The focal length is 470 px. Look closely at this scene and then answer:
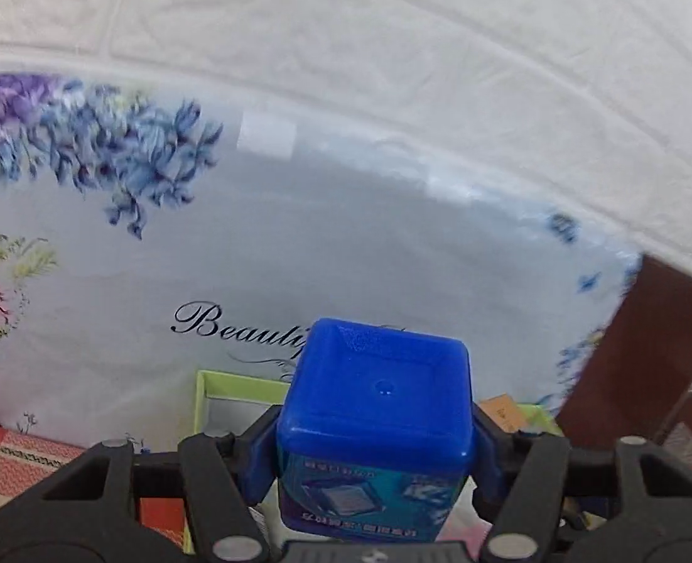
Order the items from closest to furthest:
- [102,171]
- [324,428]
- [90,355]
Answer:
[324,428] < [102,171] < [90,355]

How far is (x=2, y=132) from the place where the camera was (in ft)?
0.65

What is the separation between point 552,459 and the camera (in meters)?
0.08

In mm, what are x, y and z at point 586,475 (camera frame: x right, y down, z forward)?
(49, 40, 81)

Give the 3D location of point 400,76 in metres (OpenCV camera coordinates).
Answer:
(0.031, -0.119, 0.252)

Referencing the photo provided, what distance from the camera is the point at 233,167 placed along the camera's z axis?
0.24 metres

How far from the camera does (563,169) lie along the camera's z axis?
0.30m

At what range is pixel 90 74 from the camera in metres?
0.22

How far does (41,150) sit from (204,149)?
95 millimetres

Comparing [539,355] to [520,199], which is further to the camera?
[539,355]

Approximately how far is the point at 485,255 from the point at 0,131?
306 millimetres

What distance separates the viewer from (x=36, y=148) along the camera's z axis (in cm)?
20.7

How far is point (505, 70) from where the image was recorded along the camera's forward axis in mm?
258

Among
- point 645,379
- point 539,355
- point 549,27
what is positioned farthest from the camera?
point 645,379

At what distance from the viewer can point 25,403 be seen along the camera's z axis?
0.28 meters

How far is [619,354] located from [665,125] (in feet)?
0.69

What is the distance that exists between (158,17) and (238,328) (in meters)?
0.19

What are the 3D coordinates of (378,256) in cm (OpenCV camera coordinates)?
(1.9, -1.5, 27.8)

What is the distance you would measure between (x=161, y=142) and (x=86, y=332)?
0.13 meters

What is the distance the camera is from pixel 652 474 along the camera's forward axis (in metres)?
0.07

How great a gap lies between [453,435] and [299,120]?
195 mm

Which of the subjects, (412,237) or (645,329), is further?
(645,329)

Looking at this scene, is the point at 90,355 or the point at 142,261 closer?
the point at 142,261
